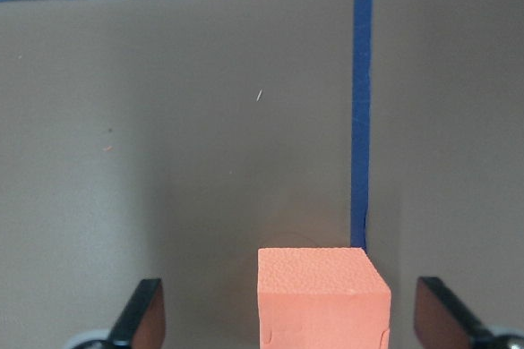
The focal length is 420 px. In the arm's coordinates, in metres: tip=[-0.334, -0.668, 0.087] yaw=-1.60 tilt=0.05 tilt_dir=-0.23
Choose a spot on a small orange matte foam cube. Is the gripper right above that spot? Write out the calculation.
Small orange matte foam cube: at (323, 295)
Spot straight below the gripper: (279, 230)
Offset right in the picture ≈ 0.016 m
Offset up in the picture ≈ -0.014 m
Picture right, in the arm's axes = (cos(yaw), sin(yaw)) = (cos(-1.60), sin(-1.60)) = (-0.029, -1.000)
Picture up, in the arm's axes = (-sin(yaw), cos(yaw)) = (1.000, -0.029)
Move = offset right × picture right + offset up × picture up = 0.016 × (-0.029, -1.000) + (-0.014) × (1.000, -0.029) = (-0.014, -0.016) m
Goal = tip + move = (-0.334, -0.668) + (-0.014, -0.016) = (-0.348, -0.684) m
Length of the move = √((-0.014)² + (-0.016)²) = 0.021 m
Lined up (within 0.02 m)? 0.021 ≥ 0.02, so no
